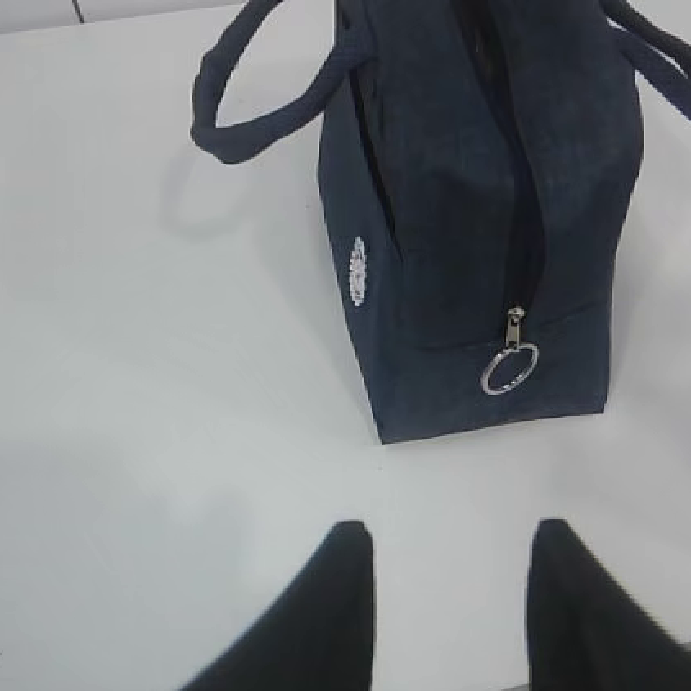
Horizontal and vertical move so the jaws point at the dark navy lunch bag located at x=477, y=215? A rough figure will do. Write numbers in words. -> right: one centimetre and up: two centimetres
How far does the TCP still need to travel forward to reach the level of the dark navy lunch bag? A rough figure will do. Write numbers in words. -> twenty-one centimetres
